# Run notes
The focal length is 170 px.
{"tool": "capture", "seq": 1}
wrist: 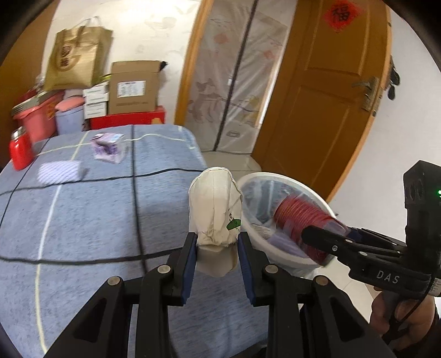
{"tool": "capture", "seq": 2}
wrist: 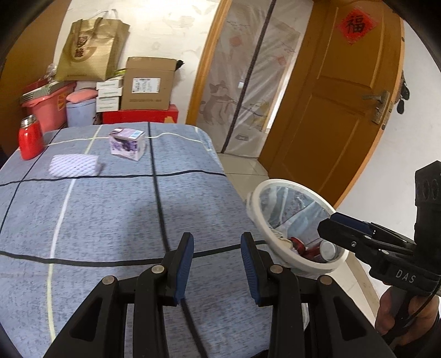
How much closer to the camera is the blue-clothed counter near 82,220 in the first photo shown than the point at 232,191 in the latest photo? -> 12.9 cm
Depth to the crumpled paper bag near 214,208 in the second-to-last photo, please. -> 12.7 cm
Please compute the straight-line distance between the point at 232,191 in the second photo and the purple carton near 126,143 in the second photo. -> 22.2 cm
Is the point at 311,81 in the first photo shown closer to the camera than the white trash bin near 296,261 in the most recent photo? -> no
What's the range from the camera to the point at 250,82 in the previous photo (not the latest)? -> 118.7 cm
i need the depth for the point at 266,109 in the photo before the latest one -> 137.6 cm
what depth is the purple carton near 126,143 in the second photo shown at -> 27.8 cm
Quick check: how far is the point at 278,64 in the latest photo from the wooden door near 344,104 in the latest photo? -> 77.4 cm
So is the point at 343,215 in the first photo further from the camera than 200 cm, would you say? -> no
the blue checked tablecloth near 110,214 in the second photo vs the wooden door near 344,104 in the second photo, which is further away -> the wooden door
